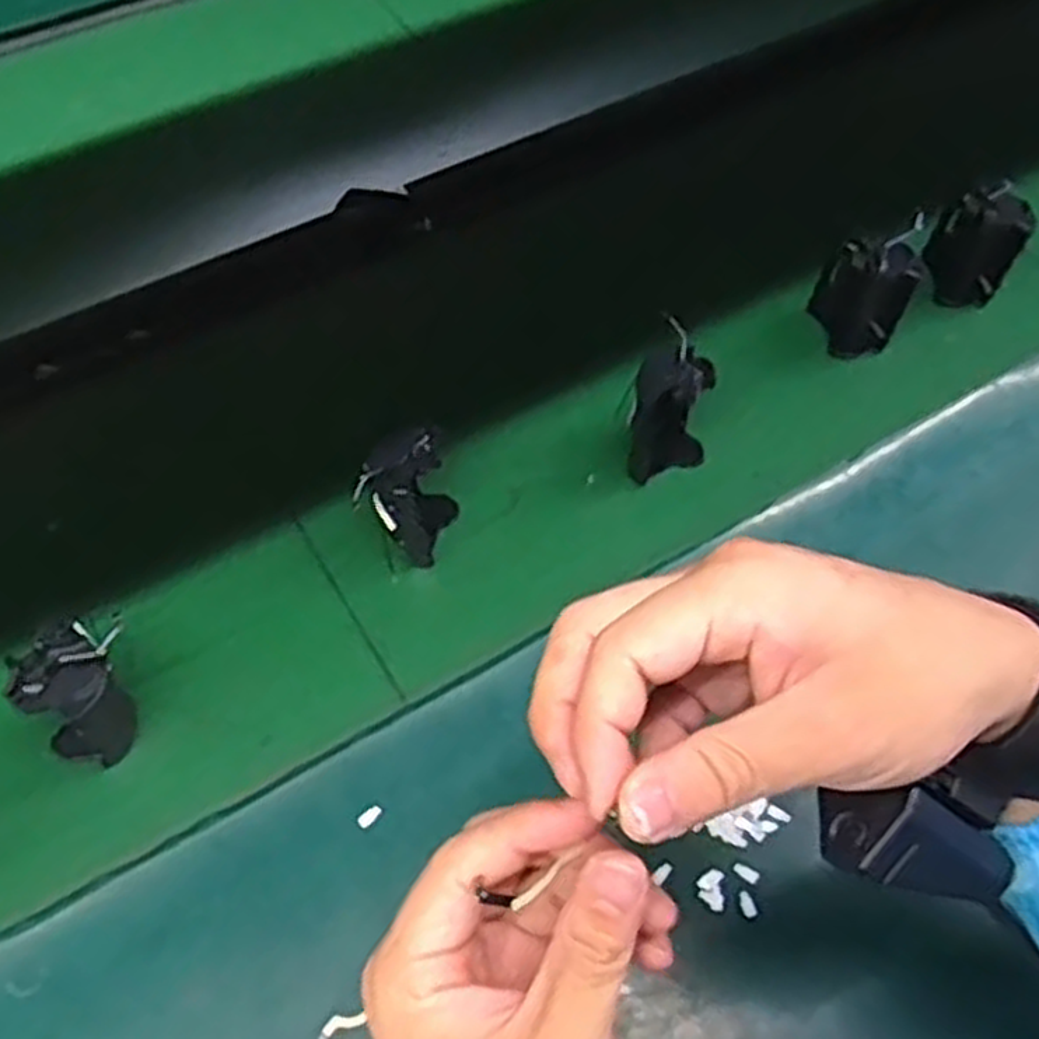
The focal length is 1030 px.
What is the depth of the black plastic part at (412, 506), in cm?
54.2
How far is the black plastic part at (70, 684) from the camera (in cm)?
47.8
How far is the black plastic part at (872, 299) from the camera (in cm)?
63.2
